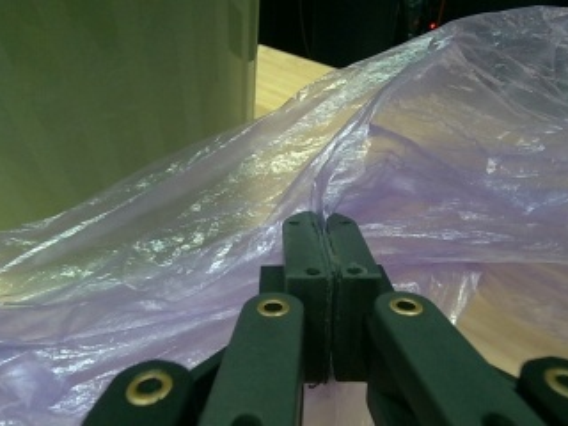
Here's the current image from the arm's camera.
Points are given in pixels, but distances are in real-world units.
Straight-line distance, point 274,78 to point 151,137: 0.280 m.
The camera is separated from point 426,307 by 0.068 m.
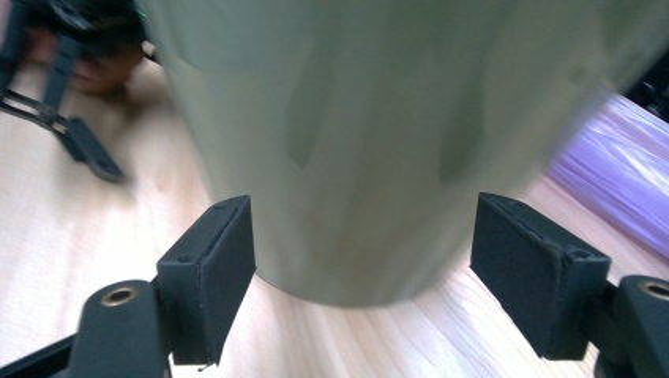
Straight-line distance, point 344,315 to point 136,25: 0.220 m.
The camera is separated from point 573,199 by 0.248 m.
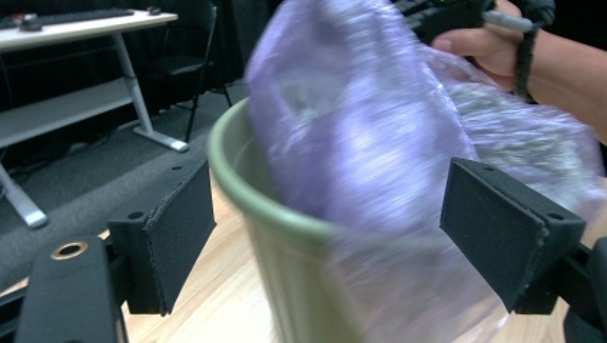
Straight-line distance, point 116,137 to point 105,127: 0.094 m.
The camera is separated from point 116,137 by 1.990 m.
